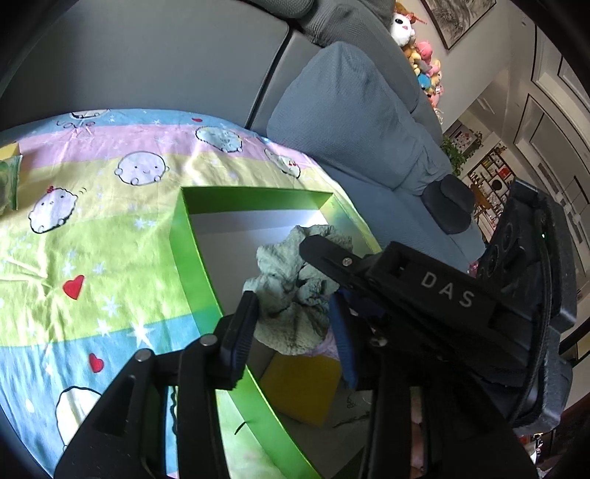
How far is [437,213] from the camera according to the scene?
1153mm

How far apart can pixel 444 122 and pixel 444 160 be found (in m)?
0.705

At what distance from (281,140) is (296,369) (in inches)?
19.65

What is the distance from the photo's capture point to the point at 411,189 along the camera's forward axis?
107.5cm

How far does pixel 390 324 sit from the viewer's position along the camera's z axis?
13.1 centimetres

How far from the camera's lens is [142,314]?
0.152 meters

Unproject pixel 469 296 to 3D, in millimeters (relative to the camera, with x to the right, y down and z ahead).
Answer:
(56, 18, 56)

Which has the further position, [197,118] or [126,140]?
[197,118]

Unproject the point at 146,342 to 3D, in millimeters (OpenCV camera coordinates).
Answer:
(-121, 82, 140)

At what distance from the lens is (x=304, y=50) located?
1.512 feet

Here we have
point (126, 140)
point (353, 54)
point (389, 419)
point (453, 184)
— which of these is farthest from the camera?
point (453, 184)

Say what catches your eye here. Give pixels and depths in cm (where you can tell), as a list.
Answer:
- yellow block [302, 387]: 16.3 cm
- cartoon-print bedsheet [111, 206]: 18.7 cm
- open green box [192, 258]: 14.7 cm
- pale green knitted cloth [291, 291]: 13.0 cm
- grey sofa [177, 55]

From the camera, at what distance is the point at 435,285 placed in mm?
65

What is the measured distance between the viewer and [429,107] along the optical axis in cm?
90.6

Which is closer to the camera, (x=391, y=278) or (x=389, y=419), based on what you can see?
(x=389, y=419)

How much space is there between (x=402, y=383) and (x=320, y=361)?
0.149 m

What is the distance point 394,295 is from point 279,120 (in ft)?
1.753

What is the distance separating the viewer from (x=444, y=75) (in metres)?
0.955
